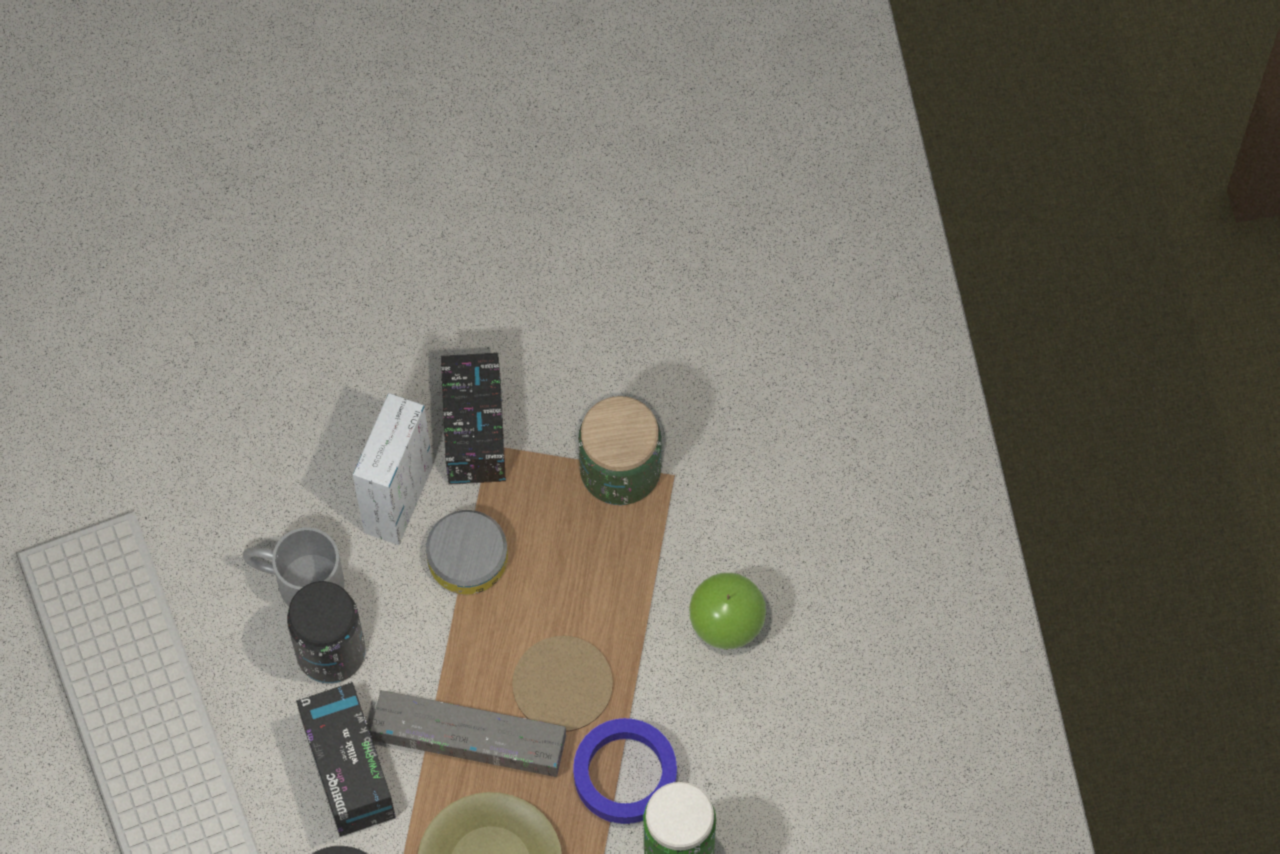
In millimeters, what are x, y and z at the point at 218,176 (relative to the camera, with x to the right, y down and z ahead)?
(-464, -276, 4073)

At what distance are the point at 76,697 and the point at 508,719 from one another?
45.0 cm

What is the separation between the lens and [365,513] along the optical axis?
3851mm

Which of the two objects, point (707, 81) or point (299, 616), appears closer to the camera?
point (299, 616)

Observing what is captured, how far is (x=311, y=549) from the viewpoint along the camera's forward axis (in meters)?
3.88

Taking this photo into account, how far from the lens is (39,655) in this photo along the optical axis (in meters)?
3.86

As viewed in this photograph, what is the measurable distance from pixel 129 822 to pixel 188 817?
6.0 cm

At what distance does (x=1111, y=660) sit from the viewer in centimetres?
467.8

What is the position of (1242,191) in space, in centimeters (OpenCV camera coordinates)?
(78.8, -30.8, 484.2)

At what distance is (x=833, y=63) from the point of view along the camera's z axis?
13.534 feet

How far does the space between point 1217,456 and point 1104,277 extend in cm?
28.8

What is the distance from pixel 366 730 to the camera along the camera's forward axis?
12.293 ft

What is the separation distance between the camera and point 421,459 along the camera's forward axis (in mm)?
3866

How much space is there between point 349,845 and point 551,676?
272 mm

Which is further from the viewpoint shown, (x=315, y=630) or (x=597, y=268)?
(x=597, y=268)

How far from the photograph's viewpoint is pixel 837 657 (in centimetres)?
385.6

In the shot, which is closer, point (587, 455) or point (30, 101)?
point (587, 455)
